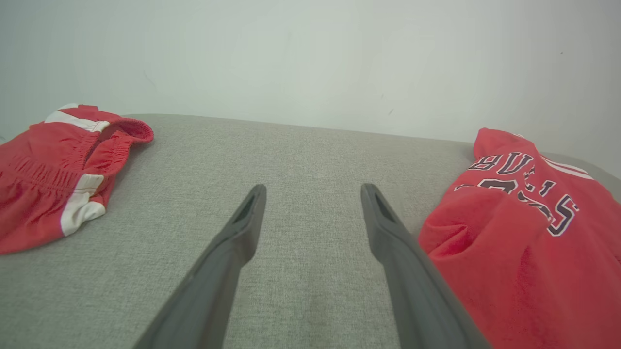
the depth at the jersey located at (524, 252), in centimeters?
Somewhere near 17.0 cm.
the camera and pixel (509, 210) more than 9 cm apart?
yes
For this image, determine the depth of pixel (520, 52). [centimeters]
The depth is 53.4 cm.
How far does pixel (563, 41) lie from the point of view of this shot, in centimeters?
51.8 cm.
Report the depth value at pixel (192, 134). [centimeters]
35.3 cm, roughly.
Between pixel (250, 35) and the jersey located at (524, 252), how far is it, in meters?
Just about 0.583 m.
